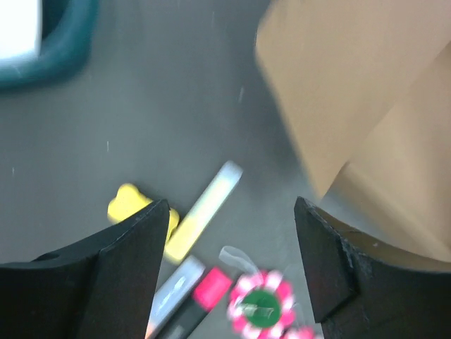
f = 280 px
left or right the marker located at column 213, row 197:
left
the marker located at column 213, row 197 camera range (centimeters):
29.8
